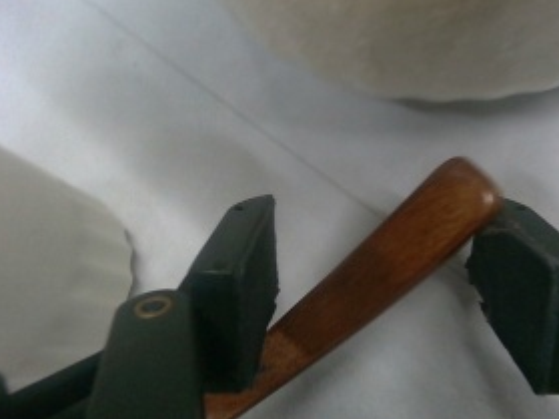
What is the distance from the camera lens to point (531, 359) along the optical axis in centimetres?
6.9

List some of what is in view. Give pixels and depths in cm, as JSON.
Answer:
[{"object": "cup", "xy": [3, 255], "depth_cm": 9.5}, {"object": "spoon handle", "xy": [393, 255], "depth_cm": 8.6}]

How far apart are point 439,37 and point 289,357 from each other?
7.3 cm

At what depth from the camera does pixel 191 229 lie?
0.459 feet

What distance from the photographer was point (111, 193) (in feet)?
0.512

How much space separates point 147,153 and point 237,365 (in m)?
0.101

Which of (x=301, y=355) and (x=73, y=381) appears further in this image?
(x=301, y=355)

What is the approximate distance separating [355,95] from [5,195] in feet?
0.315

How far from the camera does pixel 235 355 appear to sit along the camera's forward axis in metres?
0.075

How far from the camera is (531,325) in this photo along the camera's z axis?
0.225 ft

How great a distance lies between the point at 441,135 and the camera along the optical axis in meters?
0.123

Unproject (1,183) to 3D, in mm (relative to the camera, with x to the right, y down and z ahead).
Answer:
(-57, -5, 98)

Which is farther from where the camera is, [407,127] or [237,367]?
[407,127]

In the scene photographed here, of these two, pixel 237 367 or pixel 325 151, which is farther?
pixel 325 151

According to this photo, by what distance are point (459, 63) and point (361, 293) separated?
0.055 metres

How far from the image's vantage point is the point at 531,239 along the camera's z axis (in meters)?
0.071

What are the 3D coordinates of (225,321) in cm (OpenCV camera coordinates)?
(-0.9, 1.9, 7.4)

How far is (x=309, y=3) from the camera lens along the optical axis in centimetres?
8.7
